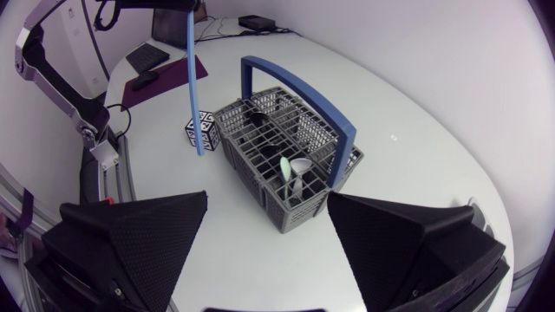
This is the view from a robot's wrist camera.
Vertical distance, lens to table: 13 in.
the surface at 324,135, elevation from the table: 4 in.
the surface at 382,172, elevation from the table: 0 in.
